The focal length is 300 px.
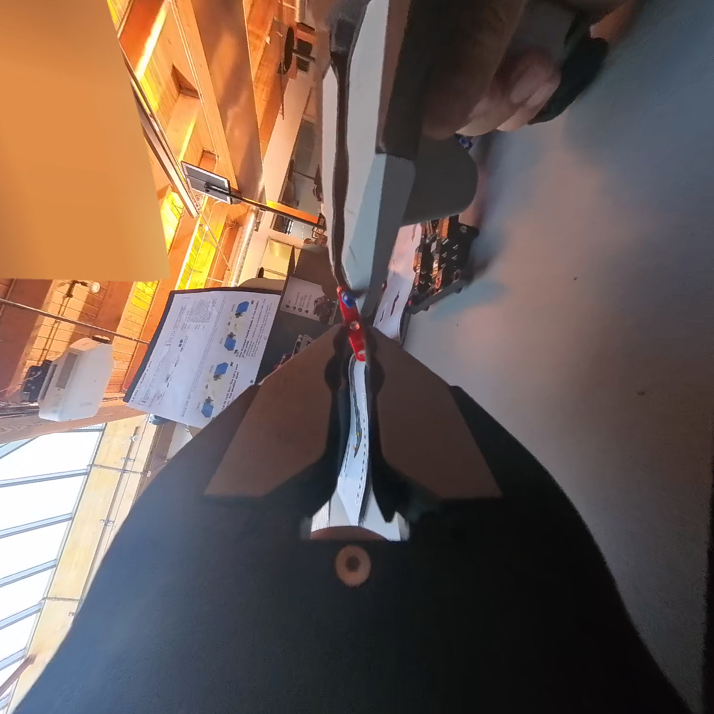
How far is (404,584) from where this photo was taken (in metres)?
0.048

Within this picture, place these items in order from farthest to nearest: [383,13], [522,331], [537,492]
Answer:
[522,331], [383,13], [537,492]

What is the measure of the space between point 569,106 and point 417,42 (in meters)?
0.120

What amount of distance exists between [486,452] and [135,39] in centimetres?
510.5

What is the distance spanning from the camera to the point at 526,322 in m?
0.140

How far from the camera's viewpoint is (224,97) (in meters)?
4.457

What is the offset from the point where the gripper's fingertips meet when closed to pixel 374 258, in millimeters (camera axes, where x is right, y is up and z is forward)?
(7, 24, -32)

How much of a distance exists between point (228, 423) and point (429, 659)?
6.5 cm

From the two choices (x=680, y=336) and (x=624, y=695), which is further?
(x=680, y=336)

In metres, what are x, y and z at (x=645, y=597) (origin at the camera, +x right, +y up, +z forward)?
(0.071, -0.059, 0.074)

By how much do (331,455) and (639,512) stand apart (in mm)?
83

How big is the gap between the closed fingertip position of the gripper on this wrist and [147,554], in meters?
0.116

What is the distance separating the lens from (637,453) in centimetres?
8.3

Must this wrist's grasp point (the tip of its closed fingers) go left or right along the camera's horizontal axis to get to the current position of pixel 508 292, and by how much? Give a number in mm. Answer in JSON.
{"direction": "right", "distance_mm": 80}

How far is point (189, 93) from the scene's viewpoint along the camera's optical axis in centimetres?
447.5

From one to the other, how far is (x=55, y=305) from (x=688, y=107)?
15.189 ft

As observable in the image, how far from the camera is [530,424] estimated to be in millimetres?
122

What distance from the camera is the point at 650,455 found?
3.17 inches

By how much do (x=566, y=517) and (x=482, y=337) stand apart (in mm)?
121

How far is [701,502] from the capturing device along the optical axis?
69 millimetres

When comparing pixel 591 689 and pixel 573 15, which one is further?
pixel 573 15

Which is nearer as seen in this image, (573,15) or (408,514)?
(408,514)

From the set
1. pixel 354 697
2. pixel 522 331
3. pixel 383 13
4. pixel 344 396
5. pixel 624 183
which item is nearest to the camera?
pixel 354 697

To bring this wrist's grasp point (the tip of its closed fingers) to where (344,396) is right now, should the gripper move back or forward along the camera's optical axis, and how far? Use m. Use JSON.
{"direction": "forward", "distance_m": 0.274}

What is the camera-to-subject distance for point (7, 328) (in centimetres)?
266.8

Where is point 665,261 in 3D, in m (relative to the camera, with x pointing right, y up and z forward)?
(0.092, 0.029, 0.090)

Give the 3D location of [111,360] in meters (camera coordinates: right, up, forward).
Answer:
(-2.455, -0.032, 2.989)
